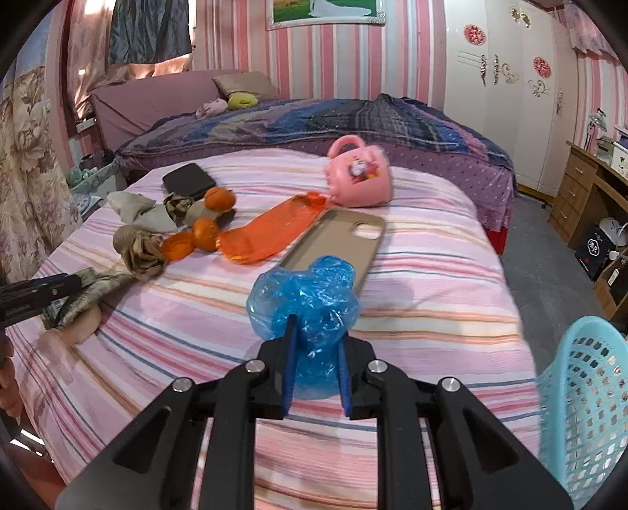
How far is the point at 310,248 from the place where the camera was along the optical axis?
0.24 m

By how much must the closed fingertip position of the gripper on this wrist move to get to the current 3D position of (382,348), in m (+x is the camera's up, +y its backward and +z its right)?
(-0.027, -0.026, 0.046)

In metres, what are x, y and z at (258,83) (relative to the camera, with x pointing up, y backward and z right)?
(1.938, -2.136, -0.622)

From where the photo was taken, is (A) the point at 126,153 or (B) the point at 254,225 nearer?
(B) the point at 254,225

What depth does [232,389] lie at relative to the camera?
63 millimetres

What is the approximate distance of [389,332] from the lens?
164 millimetres

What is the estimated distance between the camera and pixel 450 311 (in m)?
0.17

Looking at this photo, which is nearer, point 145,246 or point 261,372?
point 261,372

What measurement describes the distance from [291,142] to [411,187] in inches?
24.21

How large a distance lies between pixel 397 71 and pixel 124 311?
287.6cm

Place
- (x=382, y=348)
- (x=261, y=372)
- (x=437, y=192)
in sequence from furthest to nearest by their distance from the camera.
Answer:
1. (x=437, y=192)
2. (x=382, y=348)
3. (x=261, y=372)

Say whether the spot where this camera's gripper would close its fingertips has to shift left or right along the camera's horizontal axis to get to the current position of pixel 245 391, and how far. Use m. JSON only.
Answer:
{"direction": "left", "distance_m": 0.022}

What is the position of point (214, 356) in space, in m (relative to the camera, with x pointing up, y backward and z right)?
(-0.071, -0.153, -0.072)

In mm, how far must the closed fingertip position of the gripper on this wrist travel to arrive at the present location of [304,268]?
91

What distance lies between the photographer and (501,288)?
183 millimetres

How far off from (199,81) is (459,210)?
2527 mm

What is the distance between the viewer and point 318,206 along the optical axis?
0.968ft

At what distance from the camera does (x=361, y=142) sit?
29.9 centimetres

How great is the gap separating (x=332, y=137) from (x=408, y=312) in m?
0.76

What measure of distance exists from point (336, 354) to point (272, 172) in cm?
34.3

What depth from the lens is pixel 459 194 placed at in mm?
342

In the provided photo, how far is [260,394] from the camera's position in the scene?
0.07 metres

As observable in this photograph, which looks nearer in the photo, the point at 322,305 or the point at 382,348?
the point at 322,305

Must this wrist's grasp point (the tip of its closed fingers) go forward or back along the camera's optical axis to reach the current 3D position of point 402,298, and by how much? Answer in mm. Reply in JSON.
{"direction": "forward", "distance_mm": 55}

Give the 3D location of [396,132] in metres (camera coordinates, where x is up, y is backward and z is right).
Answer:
(0.444, -0.739, 0.288)

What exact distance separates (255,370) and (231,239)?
190 millimetres

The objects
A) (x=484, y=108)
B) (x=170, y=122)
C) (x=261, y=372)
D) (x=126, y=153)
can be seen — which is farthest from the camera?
(x=484, y=108)
